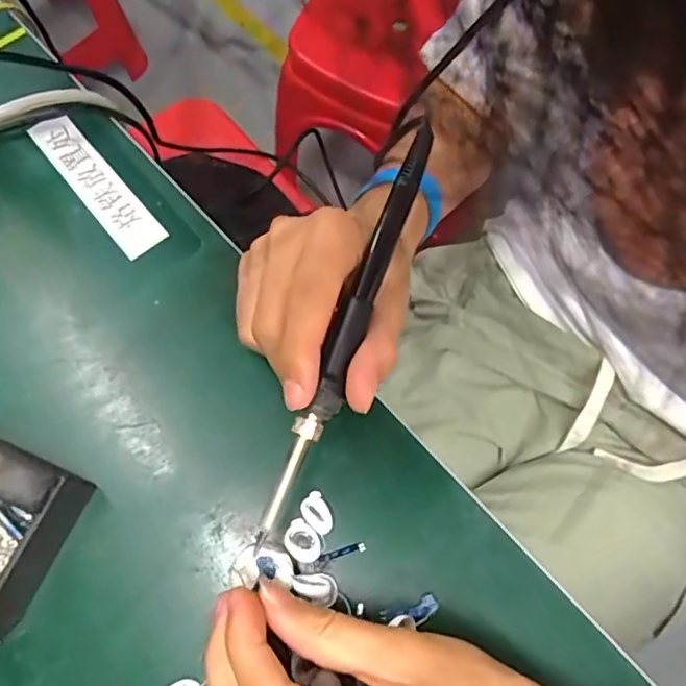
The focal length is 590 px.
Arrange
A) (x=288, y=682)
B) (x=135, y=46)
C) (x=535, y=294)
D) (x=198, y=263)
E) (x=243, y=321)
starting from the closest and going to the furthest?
(x=288, y=682), (x=243, y=321), (x=198, y=263), (x=535, y=294), (x=135, y=46)

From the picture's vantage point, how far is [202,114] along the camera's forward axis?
753mm

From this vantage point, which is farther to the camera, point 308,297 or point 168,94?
point 168,94

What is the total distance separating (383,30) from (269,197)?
0.352 metres

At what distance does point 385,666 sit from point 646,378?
12.20 inches

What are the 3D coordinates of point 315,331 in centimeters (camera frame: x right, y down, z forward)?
(-1.2, -0.5, 25.2)

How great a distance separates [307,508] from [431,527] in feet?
0.205

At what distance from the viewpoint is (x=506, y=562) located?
288mm

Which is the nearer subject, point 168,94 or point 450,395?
point 450,395

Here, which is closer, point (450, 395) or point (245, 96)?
point (450, 395)

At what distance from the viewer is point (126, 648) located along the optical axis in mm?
266

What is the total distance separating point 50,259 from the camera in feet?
1.114

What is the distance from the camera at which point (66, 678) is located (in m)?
0.262

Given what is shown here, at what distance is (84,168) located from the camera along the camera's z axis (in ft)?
1.168

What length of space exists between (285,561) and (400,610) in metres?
0.060

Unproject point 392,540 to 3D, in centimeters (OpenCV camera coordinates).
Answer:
(2.4, 9.5, 28.6)

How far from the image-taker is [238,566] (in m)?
0.257

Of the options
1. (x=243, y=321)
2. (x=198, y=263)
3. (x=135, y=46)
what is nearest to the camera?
(x=243, y=321)

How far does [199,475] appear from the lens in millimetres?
296

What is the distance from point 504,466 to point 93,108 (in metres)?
0.392

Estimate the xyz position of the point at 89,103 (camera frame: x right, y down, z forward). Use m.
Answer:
(-0.152, -0.143, 0.356)

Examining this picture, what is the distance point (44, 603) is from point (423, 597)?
17.4 centimetres

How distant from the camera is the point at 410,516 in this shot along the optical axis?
29.3 cm
